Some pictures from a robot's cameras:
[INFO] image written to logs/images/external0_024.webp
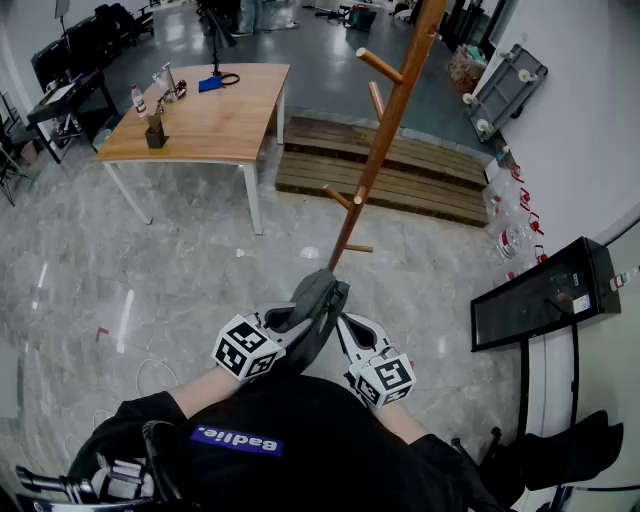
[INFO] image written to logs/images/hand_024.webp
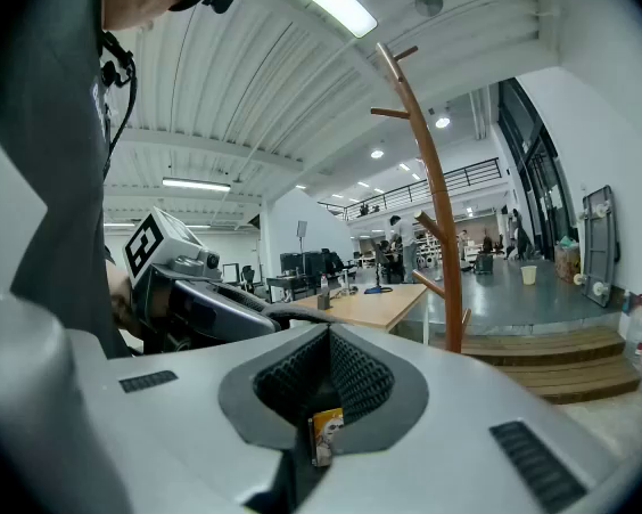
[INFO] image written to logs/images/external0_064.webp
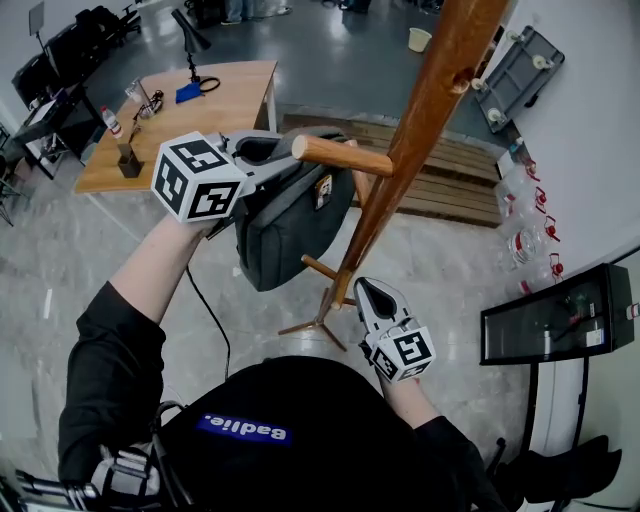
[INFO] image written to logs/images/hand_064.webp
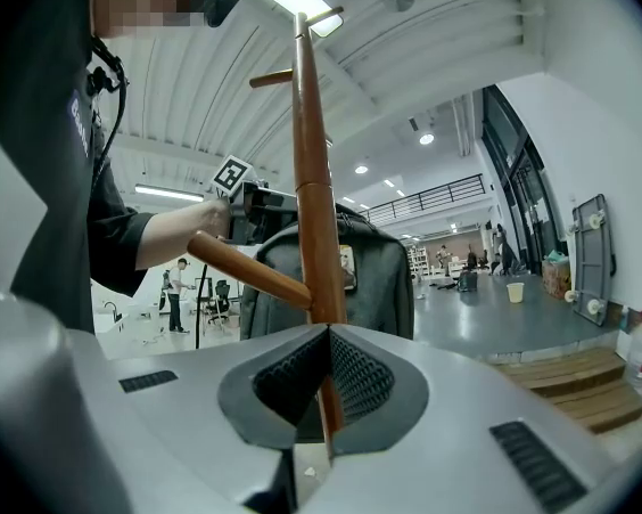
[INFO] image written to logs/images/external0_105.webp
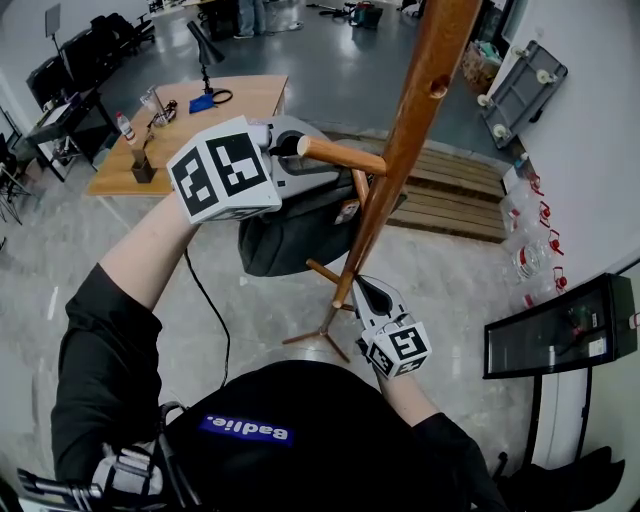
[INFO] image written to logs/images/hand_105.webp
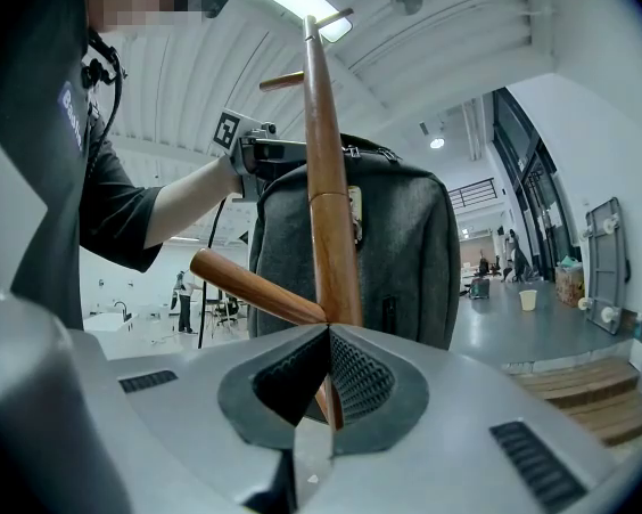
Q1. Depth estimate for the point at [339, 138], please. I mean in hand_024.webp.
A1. 214 centimetres

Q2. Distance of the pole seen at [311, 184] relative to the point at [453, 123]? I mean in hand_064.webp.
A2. 588 centimetres

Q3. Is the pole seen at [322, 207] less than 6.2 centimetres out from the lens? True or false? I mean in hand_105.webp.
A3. False

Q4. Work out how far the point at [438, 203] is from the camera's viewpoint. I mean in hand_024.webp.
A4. 27 centimetres

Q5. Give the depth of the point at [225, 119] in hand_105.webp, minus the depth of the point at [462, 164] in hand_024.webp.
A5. -391 centimetres

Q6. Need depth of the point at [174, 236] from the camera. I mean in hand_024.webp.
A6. 15 centimetres

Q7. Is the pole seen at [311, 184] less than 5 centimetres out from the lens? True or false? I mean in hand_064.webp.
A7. False

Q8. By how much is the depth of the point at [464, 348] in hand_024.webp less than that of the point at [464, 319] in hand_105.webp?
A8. 87 centimetres

